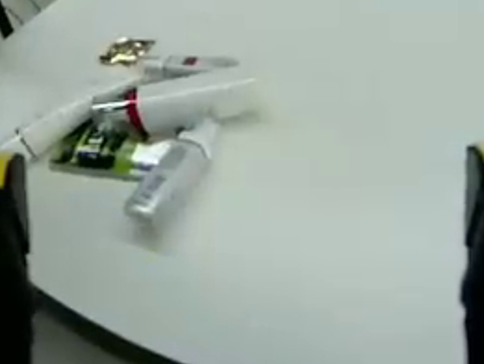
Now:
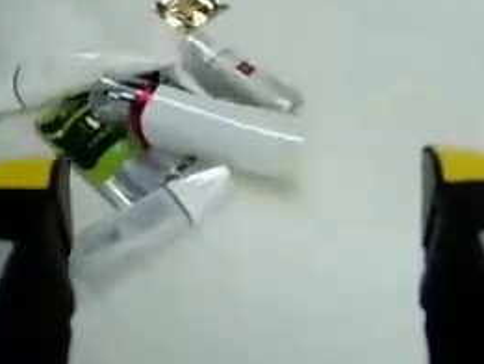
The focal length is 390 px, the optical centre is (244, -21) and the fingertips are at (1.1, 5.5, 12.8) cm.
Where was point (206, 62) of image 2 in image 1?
[161, 67]
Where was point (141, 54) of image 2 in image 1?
[109, 86]
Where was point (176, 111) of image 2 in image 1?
[160, 94]
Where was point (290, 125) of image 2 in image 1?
[241, 74]
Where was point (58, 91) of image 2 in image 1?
[58, 133]
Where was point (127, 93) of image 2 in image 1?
[119, 103]
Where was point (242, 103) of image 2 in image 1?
[202, 74]
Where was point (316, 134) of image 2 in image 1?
[259, 83]
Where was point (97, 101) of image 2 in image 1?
[96, 122]
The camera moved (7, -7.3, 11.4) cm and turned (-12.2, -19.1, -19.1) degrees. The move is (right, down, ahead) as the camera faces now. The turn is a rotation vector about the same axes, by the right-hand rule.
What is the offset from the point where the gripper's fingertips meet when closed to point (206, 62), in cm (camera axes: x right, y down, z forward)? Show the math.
In image 1: (161, 67)
Lens distortion: small
With the camera's turn undone = (161, 67) rotated by (12.2, 19.1, 19.1) degrees = (281, -27)
Parallax in y = -27 − 62 = -89 px
Pixels from centre = -27 − (-21) = -6 px
Depth = (focal length × move down − pixels from centre × move ahead) ÷ parallax = (390 × (-7.3) − (-6) × 11.4) ÷ (-89) = (-2847 − (-68.4)) ÷ (-89) = -2778.6 ÷ (-89) = 31.2 cm
Right of the camera = (x − centre x) × depth ÷ focal length = (206 − 244) × 31.2 ÷ 390 = -3.0 cm
Down from the camera = (y − centre y) × depth ÷ focal length = (62 − (-21)) × 31.2 ÷ 390 = 6.6 cm
Offset = (right, down, depth) − fingertips = (-3.0, 6.6, 31.2) − (1.1, 5.5, 12.8) = (-4.1, 1.1, 18.4) cm
Between the fingers? no
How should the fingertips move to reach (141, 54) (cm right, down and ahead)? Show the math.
In image 1: (109, 86)
Lens distortion: too large to triangulate
Depth ≈ 33.1 cm
Right of the camera ≈ -9.1 cm
Down from the camera ≈ 6.6 cm
Offset = (right, down, depth) − fingertips = (-9.1, 6.6, 33.1) − (1.1, 5.5, 12.8) = (-10.2, 1.1, 20.3) cm
Between the fingers? no
